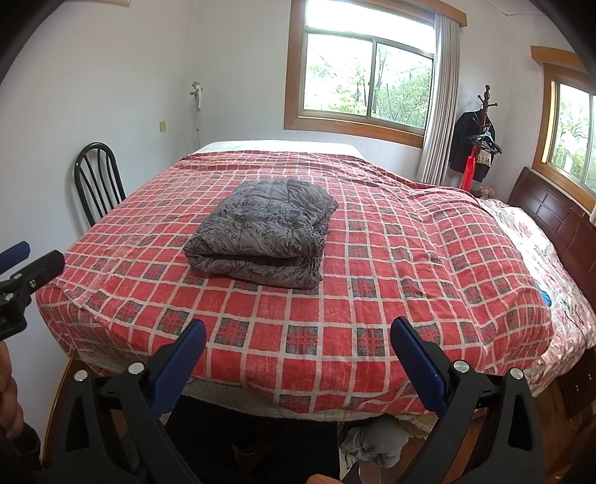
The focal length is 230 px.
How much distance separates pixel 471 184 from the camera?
1829mm

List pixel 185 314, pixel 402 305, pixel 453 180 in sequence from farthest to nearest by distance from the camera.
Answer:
pixel 453 180 > pixel 402 305 > pixel 185 314

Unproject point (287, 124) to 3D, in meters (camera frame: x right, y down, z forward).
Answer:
(-0.104, -1.259, 1.970)

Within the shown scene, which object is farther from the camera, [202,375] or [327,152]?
[327,152]

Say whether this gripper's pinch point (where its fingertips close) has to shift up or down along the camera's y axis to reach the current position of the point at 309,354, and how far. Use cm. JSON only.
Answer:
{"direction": "down", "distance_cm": 9.2}

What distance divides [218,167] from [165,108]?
1.30 meters

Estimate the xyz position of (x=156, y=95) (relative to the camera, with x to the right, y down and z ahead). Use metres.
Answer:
(-1.123, -1.258, 1.226)

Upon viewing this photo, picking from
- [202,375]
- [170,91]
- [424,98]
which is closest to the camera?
[202,375]

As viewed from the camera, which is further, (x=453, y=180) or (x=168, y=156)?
(x=453, y=180)

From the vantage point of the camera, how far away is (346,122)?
1943mm

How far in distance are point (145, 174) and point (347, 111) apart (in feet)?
6.42

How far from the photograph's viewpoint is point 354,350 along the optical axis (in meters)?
0.28

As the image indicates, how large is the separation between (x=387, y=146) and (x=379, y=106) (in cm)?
45.5

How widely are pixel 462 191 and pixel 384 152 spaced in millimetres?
1486

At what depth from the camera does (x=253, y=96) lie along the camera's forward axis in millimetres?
1766

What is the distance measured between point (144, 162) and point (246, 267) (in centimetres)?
165.9

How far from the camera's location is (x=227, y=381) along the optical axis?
0.837 ft

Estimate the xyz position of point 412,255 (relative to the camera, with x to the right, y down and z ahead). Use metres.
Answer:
(0.242, 0.004, 0.441)

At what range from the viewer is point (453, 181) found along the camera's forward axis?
82.93 inches

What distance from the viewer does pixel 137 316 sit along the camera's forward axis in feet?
0.95

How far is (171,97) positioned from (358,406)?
2.30 meters

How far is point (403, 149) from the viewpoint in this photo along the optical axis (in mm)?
2035

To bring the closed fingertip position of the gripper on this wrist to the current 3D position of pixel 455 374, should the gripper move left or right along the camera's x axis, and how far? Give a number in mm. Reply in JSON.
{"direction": "right", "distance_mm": 54}

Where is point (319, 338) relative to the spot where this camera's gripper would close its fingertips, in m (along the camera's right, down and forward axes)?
(0.027, 0.076, 0.160)

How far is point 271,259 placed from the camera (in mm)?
345

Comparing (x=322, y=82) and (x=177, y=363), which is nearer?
(x=177, y=363)

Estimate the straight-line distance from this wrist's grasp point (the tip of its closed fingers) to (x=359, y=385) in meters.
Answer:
0.20
